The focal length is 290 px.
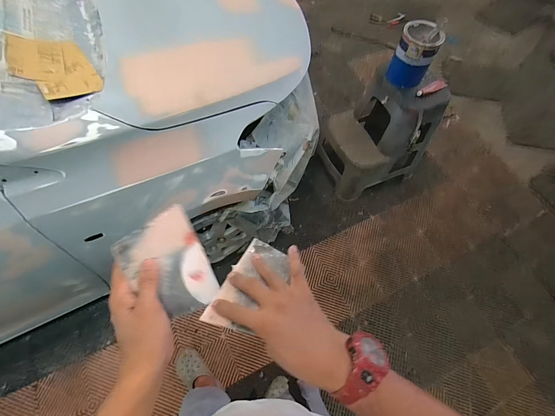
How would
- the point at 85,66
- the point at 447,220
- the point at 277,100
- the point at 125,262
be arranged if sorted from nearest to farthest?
the point at 125,262
the point at 85,66
the point at 277,100
the point at 447,220

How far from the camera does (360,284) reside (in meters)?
1.532

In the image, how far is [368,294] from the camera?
1506 millimetres

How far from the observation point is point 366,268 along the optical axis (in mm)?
1582

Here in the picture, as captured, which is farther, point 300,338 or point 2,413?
point 2,413

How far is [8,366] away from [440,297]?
2.100 metres

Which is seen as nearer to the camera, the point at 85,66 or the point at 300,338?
the point at 300,338

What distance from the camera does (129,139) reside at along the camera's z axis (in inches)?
29.77

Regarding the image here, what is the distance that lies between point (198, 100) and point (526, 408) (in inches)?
72.47

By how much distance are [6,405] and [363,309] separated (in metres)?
1.624

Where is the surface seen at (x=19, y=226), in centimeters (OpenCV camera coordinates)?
(-63.5, 4.5, 71.6)

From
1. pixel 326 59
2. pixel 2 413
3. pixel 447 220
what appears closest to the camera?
pixel 2 413

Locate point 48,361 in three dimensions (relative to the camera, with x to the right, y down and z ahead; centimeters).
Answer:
(-106.2, 71.2, 135.1)

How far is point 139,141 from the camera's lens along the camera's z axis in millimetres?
768

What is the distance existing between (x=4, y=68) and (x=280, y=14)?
87.2 cm

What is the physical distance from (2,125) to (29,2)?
484 millimetres

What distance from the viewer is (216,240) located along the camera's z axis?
53.82 inches

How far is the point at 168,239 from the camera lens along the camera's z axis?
402 millimetres

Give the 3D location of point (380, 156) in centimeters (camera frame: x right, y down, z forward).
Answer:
(53.8, -27.0, 151.5)

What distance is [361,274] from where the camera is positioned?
1.565 m

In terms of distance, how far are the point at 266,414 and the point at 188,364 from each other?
1056 millimetres

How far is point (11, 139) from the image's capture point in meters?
0.643
